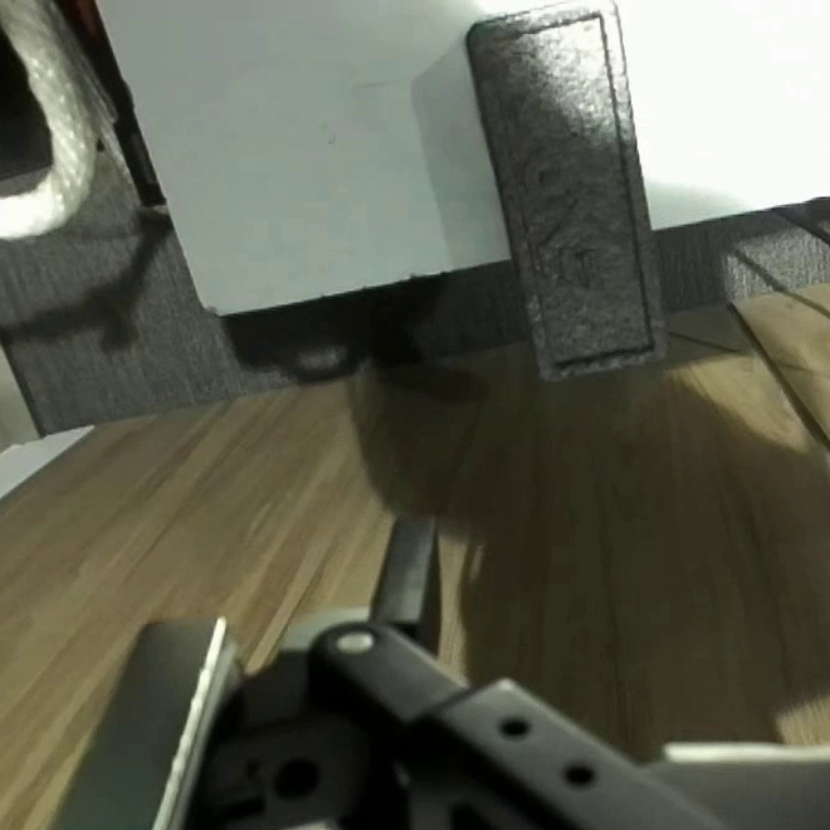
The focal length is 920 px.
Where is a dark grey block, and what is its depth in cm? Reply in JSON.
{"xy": [543, 52], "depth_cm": 31.5}
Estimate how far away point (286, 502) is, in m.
0.876
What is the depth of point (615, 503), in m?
0.737
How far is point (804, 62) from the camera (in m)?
0.316
